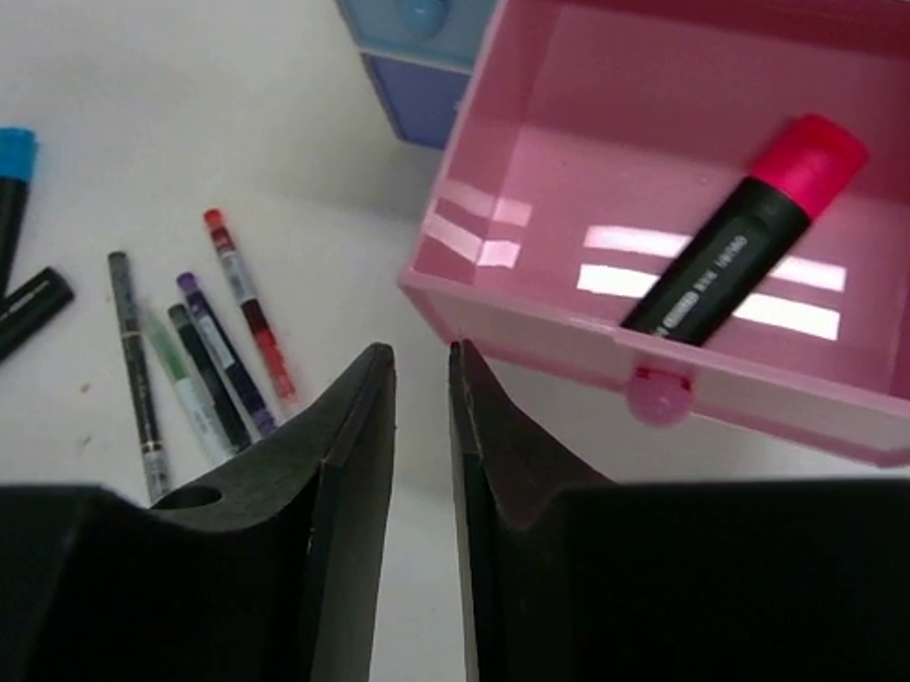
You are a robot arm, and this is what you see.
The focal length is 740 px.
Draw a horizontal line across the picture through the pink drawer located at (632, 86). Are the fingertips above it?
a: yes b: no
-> b
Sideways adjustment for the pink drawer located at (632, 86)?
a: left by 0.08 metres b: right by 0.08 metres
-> b
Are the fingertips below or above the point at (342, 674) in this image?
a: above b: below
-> a
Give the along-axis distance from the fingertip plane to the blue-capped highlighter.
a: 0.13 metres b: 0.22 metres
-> b
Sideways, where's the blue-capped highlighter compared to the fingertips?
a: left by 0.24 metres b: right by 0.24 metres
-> a
